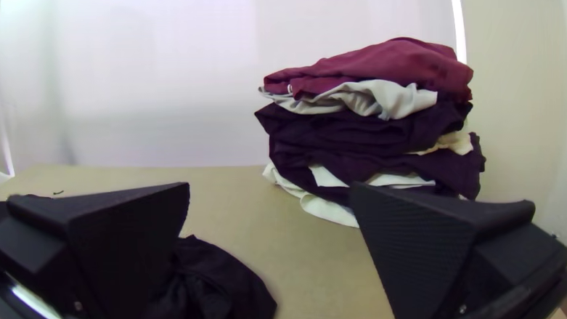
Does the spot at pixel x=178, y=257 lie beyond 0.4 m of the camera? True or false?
False.
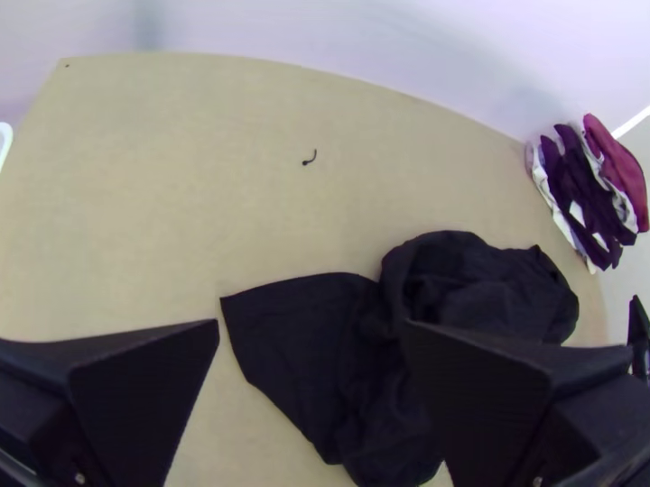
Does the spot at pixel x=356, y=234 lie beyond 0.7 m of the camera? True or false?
False.
